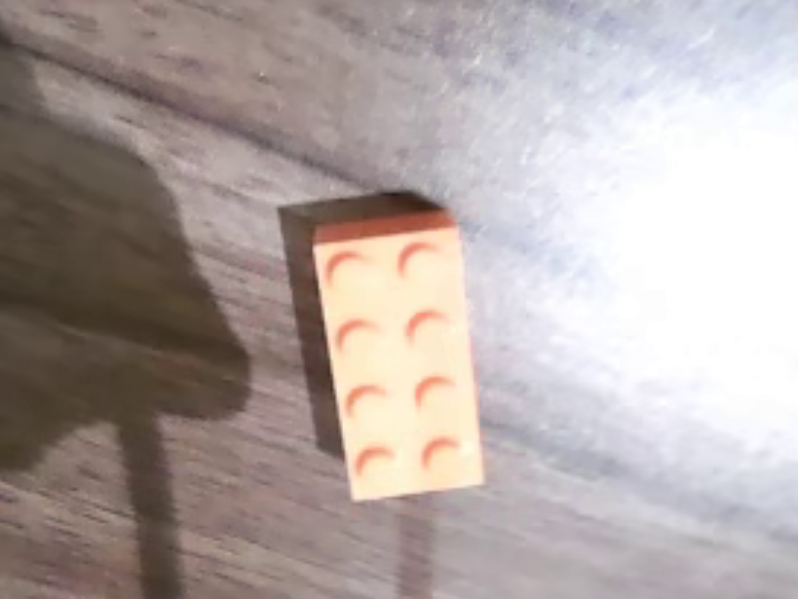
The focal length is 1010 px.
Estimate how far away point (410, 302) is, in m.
0.12
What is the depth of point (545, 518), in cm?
14.3
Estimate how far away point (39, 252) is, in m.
0.13
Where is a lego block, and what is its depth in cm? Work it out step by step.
Location: (399, 352)
Endpoints: (382, 220), (421, 492)
Span in the image = √((421 - 382)² + (492 - 220)²) = 275 px
Actual span ≈ 3.5 cm
Distance from the camera = focal length × actual span / span in the image = 1010 × 3.5 / 275 = 12.9 cm
